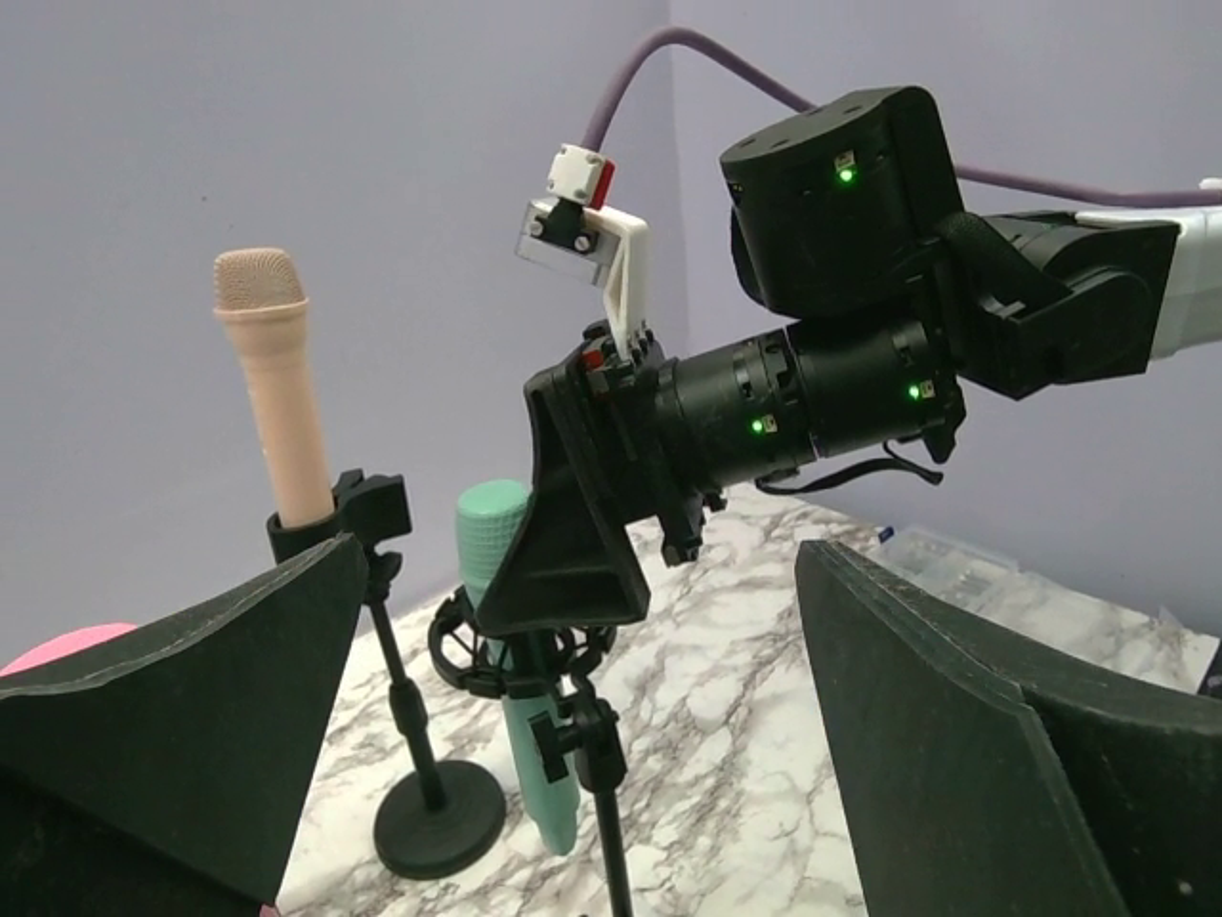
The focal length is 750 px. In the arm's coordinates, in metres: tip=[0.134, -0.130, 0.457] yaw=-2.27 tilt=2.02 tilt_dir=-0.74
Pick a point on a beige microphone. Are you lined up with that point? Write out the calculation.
Beige microphone: pixel (260, 300)
Where the gripper would land if lowered straight down: below the picture
Offset right in the picture ≈ -0.187 m
Offset up in the picture ≈ 0.277 m
Picture right, in the arm's axes = (cos(yaw), sin(yaw)) = (cos(-2.27), sin(-2.27)) = (-0.644, -0.765)
Picture up, in the arm's axes = (-sin(yaw), cos(yaw)) = (0.765, -0.644)
Move = offset right × picture right + offset up × picture up = -0.187 × (-0.644, -0.765) + 0.277 × (0.765, -0.644) = (0.332, -0.035) m
New position = tip + move = (0.134, -0.130) + (0.332, -0.035) = (0.466, -0.165) m
Distance to move = √(0.332² + (-0.035)²) = 0.334 m
Lined up (within 0.02 m)? 0.334 ≥ 0.02, so no
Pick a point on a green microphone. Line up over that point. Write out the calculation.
Green microphone: pixel (489, 507)
Where the gripper would land if lowered straight down: below the picture
Offset right in the picture ≈ -0.058 m
Offset up in the picture ≈ 0.172 m
Picture right, in the arm's axes = (cos(yaw), sin(yaw)) = (cos(-2.27), sin(-2.27)) = (-0.644, -0.765)
Picture up, in the arm's axes = (-sin(yaw), cos(yaw)) = (0.765, -0.644)
Move = offset right × picture right + offset up × picture up = -0.058 × (-0.644, -0.765) + 0.172 × (0.765, -0.644) = (0.169, -0.066) m
New position = tip + move = (0.134, -0.130) + (0.169, -0.066) = (0.303, -0.196) m
Distance to move = √(0.169² + (-0.066)²) = 0.181 m
Lined up already (within 0.02 m)? 0.181 ≥ 0.02, so no
